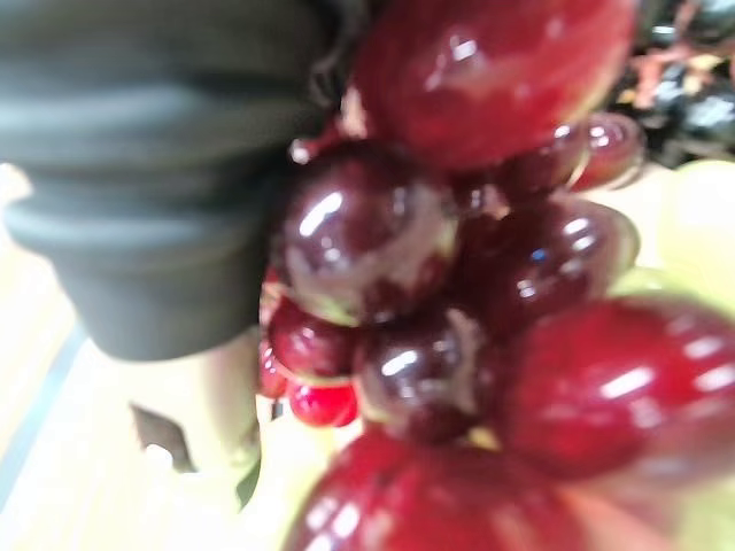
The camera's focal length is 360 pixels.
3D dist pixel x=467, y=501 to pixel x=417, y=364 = 1 inch
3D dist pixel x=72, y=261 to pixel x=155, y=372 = 1 inch
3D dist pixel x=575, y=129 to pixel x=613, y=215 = 1 inch
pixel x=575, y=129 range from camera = 3 inches
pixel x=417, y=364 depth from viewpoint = 3 inches
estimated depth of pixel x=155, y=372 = 3 inches
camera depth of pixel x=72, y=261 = 2 inches
